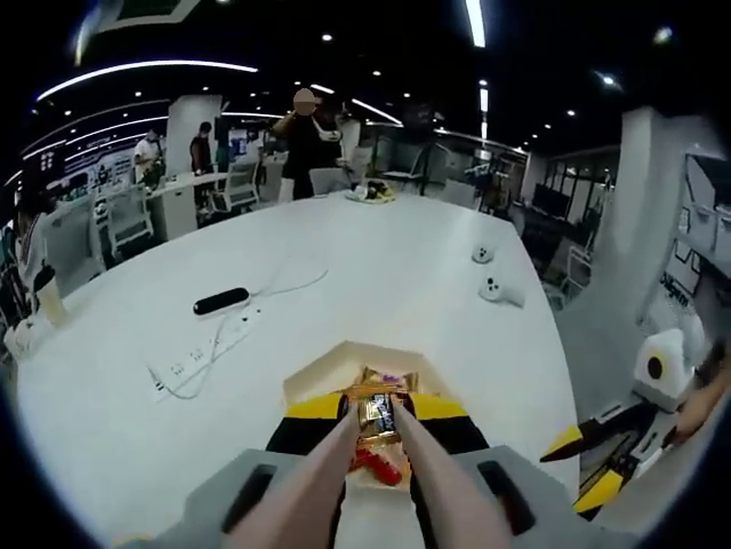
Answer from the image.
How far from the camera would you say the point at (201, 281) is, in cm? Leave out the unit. 45.4
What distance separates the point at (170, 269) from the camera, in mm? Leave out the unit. 479
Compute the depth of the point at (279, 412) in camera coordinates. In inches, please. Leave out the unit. 9.8
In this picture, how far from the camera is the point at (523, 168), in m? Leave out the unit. 4.192
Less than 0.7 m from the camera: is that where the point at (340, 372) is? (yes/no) Yes
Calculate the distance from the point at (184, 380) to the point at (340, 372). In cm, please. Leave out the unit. 23.4
